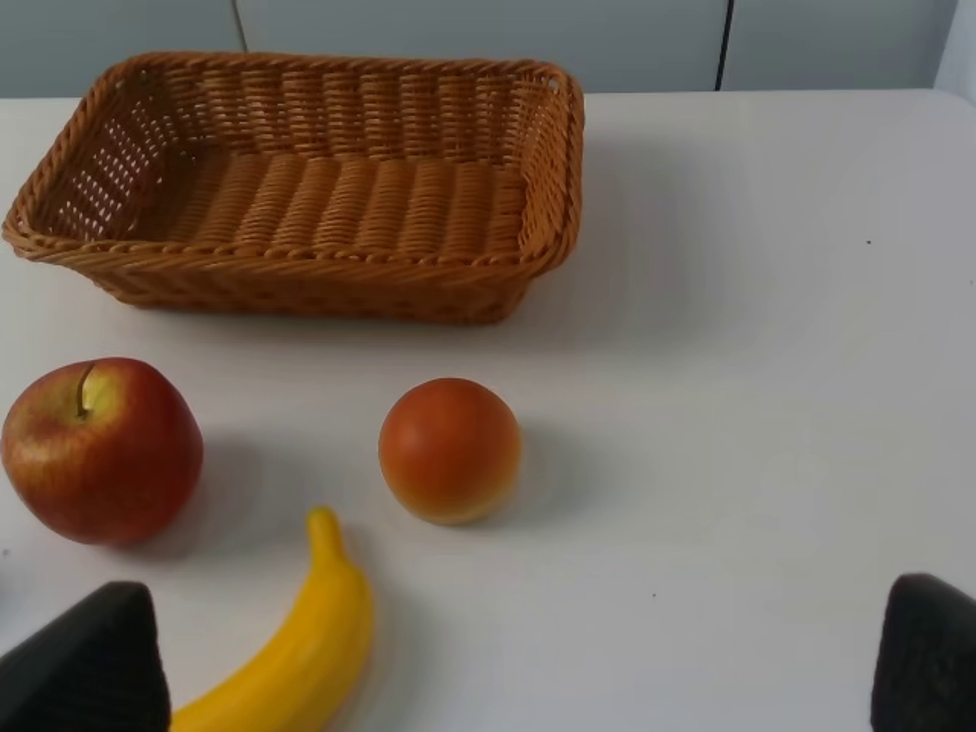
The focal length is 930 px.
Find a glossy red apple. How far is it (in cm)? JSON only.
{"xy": [102, 443], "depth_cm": 38.2}
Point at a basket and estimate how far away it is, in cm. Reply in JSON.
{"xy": [211, 182], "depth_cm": 61.0}
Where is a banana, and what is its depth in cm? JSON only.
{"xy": [299, 677], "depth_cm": 34.9}
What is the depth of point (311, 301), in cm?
50.4
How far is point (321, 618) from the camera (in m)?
0.36
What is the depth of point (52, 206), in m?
0.51
